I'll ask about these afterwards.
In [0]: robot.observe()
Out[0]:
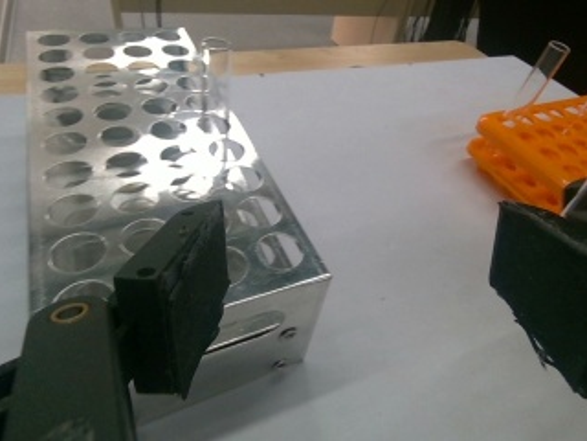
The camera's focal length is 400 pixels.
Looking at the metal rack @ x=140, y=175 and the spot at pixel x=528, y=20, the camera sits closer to the metal rack @ x=140, y=175.
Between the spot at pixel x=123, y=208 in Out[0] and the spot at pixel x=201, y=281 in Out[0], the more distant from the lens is the spot at pixel x=123, y=208 in Out[0].
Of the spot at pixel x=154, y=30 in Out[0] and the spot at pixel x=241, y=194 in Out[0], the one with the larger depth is the spot at pixel x=154, y=30 in Out[0].
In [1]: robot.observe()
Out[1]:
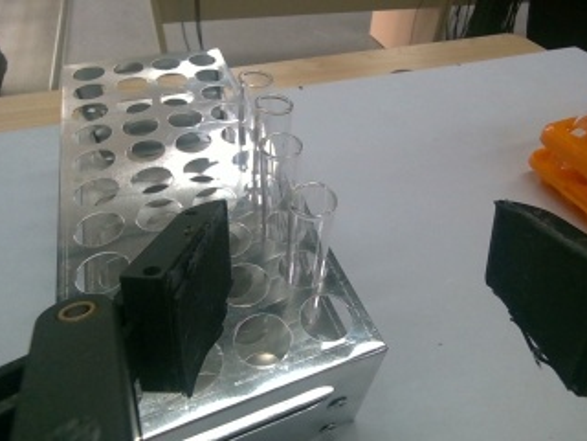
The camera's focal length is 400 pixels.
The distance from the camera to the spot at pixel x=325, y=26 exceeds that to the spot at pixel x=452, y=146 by 1908 millimetres.
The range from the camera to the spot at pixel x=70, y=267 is 154 millimetres.
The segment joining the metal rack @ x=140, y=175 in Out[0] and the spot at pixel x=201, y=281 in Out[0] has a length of 118 millimetres.
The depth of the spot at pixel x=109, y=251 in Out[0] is 153 millimetres.
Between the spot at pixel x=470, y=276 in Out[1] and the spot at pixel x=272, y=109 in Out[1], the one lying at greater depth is the spot at pixel x=470, y=276 in Out[1].
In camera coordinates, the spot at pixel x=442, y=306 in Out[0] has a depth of 241 millimetres.
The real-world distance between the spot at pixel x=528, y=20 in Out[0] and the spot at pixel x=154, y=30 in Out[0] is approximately 1279 millimetres.
